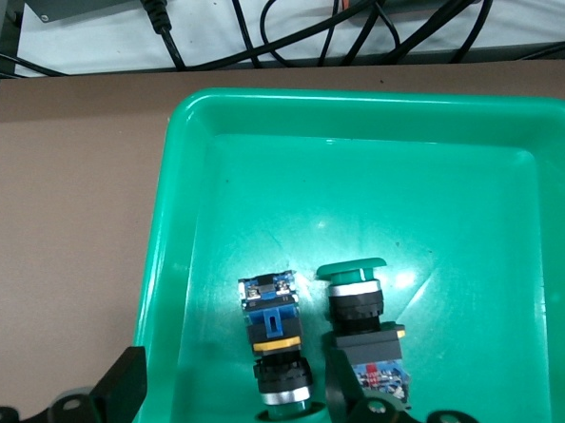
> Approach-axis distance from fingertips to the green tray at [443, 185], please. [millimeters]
78 mm ahead.
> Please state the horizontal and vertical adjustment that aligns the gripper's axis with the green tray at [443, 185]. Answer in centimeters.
It's 12.7 cm to the right and 7.9 cm up in the gripper's frame.
